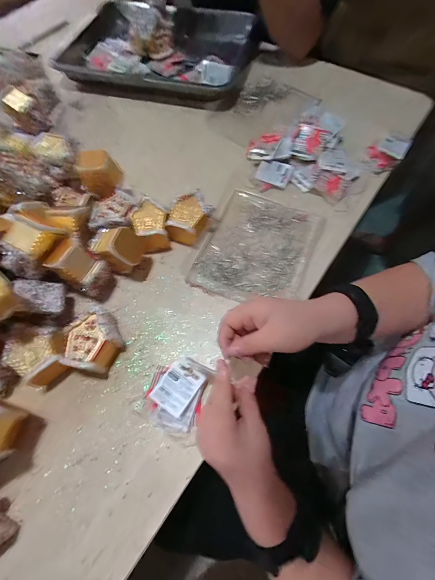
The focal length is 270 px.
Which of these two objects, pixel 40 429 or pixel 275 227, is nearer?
pixel 40 429

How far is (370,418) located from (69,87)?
0.887 metres

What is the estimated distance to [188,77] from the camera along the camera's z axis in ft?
1.967

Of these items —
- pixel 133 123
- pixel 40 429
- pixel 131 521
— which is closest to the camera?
pixel 131 521

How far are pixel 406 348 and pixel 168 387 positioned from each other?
0.270 m

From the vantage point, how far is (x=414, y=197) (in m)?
0.732

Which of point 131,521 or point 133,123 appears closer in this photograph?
point 131,521

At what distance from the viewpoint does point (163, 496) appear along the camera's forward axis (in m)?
0.304

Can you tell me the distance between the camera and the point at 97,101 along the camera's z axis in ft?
1.976

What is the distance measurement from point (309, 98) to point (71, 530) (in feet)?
2.768

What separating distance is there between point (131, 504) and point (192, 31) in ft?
3.267

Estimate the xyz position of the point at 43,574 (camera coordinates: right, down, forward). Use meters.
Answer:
(-0.186, 0.303, 0.284)

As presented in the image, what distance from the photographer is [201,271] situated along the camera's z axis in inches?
16.54

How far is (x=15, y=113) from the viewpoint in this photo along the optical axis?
1.749 ft

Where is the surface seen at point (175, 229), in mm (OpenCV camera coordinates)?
(-64, -93, 411)

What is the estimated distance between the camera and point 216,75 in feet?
1.923

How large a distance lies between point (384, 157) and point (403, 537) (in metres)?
0.536

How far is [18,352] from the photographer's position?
333 millimetres

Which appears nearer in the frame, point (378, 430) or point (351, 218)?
point (378, 430)

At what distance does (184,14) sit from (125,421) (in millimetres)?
921

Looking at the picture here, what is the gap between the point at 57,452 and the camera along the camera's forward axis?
1.069 ft

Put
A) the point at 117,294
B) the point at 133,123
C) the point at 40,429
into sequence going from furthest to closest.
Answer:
the point at 133,123 → the point at 117,294 → the point at 40,429

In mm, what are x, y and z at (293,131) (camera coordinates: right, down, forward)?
(139, -291, 488)
